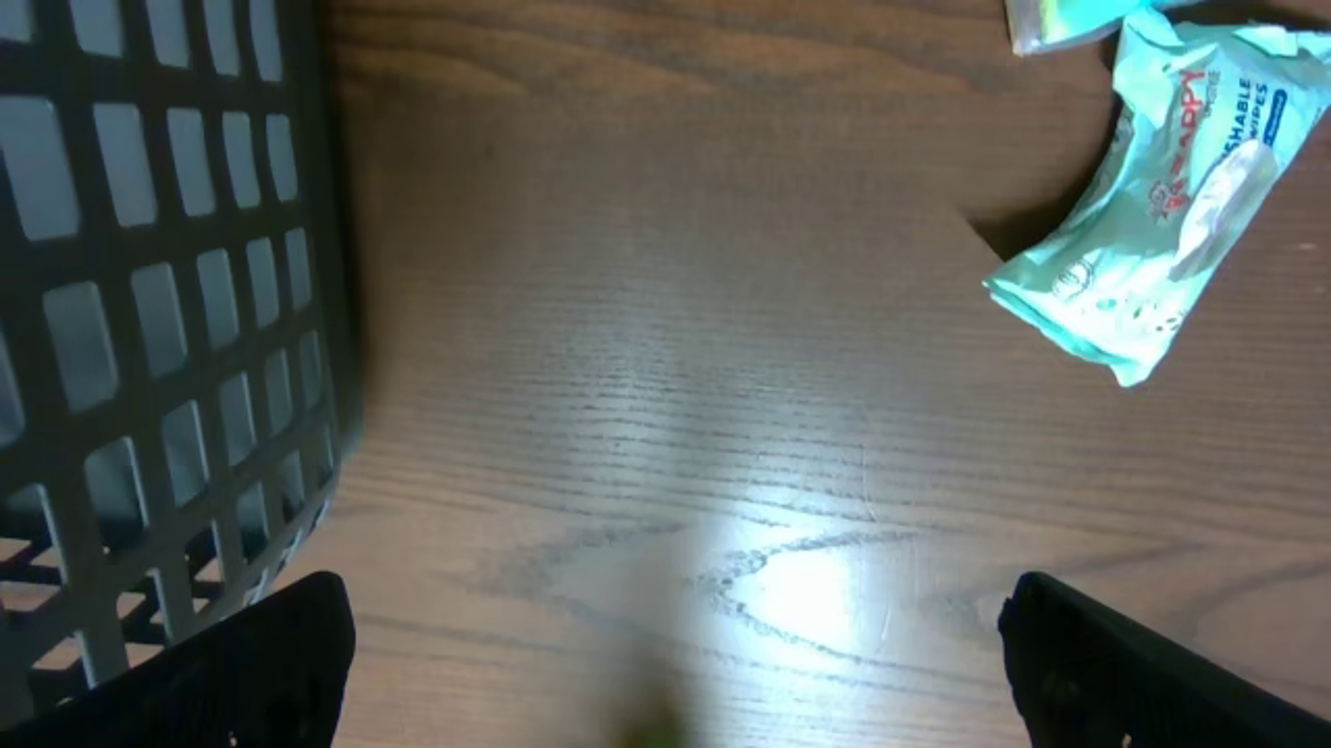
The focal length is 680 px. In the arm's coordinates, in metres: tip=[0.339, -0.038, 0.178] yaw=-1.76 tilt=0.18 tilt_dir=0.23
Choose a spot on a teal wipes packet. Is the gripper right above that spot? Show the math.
Teal wipes packet: at (1221, 86)
Spot straight below the gripper: (703, 324)
Gap right in the image ≈ 0.152 m
Gap up in the image ≈ 0.086 m
Image right, in the arm's axes = (cos(yaw), sin(yaw)) = (cos(-1.76), sin(-1.76)) = (-0.188, -0.982)
Image up, in the arm's axes = (-sin(yaw), cos(yaw)) = (0.982, -0.188)
Move = gap right * image right + gap up * image up = 0.152 * (-0.188, -0.982) + 0.086 * (0.982, -0.188) = (0.056, -0.165) m
New position = tip + move = (0.339, -0.038) + (0.056, -0.165) = (0.395, -0.203) m
Length of the move = sqrt(0.056^2 + (-0.165)^2) = 0.174 m
Lined up (within 0.02 m)? 0.174 >= 0.02, so no
